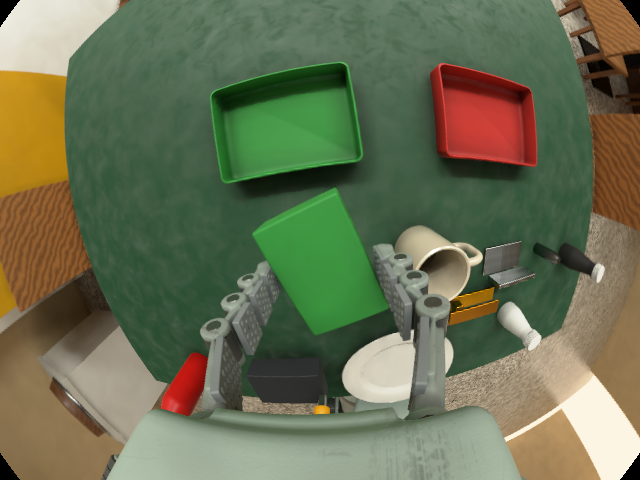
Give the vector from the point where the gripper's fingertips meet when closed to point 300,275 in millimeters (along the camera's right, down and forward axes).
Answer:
(-16, -2, 1)

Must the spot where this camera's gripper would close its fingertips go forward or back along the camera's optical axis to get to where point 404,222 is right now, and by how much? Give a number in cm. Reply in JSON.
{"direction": "forward", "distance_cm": 16.5}

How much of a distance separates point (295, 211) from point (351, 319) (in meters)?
0.085

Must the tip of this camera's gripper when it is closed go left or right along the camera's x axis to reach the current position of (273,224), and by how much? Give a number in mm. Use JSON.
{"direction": "left", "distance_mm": 32}

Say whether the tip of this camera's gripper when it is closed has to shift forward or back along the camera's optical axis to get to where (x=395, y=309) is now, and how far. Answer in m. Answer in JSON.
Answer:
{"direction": "back", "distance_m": 0.042}

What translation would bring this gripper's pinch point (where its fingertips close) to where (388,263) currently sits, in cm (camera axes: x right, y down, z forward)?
(3.5, -1.1, -2.1)

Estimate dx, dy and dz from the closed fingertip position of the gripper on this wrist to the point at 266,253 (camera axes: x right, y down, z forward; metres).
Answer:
(-0.038, -0.016, -0.003)

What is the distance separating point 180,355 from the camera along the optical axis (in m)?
0.439

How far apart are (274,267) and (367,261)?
60 mm

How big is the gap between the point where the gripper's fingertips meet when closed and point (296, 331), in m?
0.276

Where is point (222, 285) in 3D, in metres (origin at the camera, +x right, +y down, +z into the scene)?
(-0.165, 0.077, 0.362)

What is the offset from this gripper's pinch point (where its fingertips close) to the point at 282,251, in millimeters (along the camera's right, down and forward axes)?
(-27, -17, -4)

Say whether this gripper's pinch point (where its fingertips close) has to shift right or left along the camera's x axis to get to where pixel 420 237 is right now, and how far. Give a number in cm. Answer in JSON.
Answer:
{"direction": "right", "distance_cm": 12.0}

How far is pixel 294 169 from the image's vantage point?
26.5 cm

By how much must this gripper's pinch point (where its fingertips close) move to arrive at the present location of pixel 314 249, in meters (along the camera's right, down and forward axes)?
(-0.007, -0.019, -0.005)

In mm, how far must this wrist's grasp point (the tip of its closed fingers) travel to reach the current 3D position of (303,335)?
280

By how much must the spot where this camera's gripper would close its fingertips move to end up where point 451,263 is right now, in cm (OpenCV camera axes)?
(17.0, 0.6, 12.3)

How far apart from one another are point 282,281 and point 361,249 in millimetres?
56

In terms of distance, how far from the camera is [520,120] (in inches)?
9.47

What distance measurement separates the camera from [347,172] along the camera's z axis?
0.971ft
